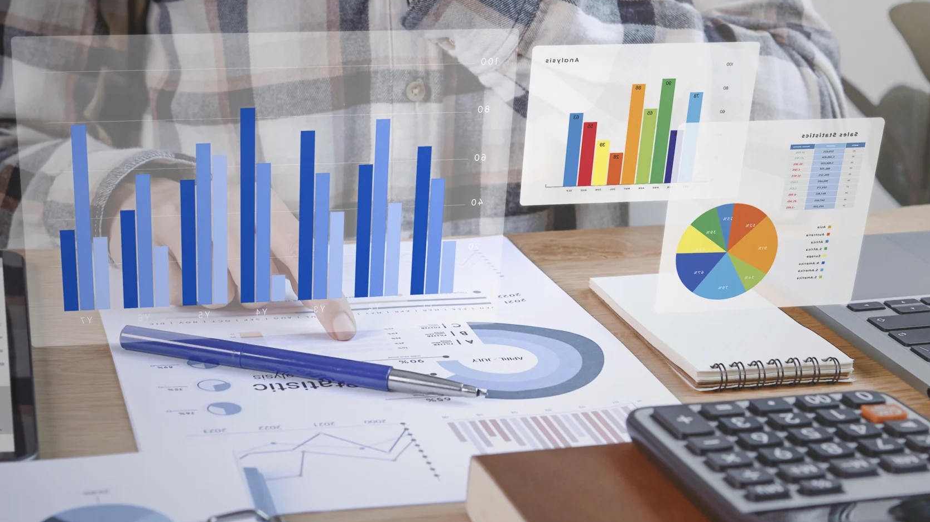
the blue ballpoint pen depth value ... 621 millimeters
the spiral notebook depth value ... 661 millimeters
the paper with charts near (394, 429) depth value ... 591 millimeters
point (262, 377) depth value ... 621 millimeters
